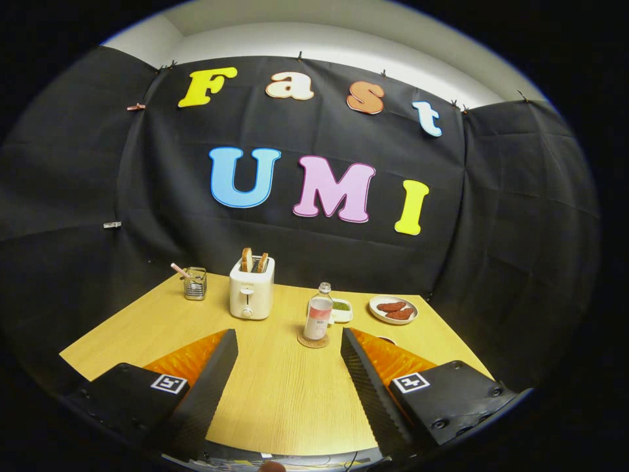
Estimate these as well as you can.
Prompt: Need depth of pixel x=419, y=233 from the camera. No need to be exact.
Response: 102 cm

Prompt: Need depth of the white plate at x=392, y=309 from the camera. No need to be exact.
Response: 71 cm

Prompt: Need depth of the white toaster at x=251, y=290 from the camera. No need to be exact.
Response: 55 cm

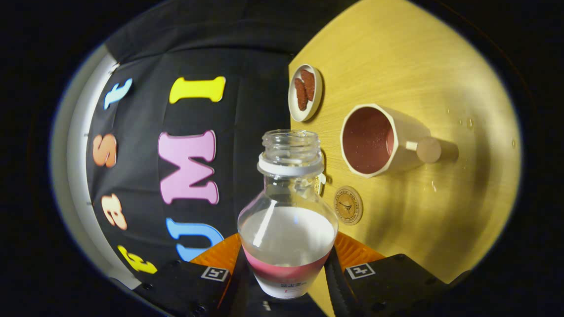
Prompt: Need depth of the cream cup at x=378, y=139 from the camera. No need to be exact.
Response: 19 cm

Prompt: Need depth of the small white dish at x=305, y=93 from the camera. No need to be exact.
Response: 45 cm

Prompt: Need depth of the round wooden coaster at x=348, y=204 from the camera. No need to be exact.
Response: 31 cm

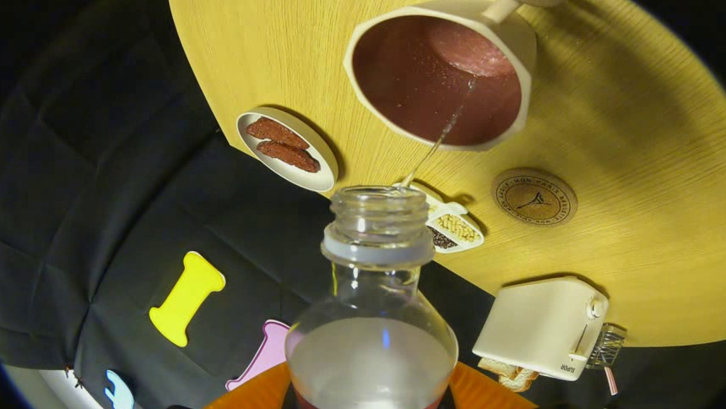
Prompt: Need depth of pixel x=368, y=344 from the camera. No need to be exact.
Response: 8 cm

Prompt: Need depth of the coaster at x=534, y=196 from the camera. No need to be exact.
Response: 25 cm

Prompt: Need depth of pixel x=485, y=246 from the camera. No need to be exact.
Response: 42 cm

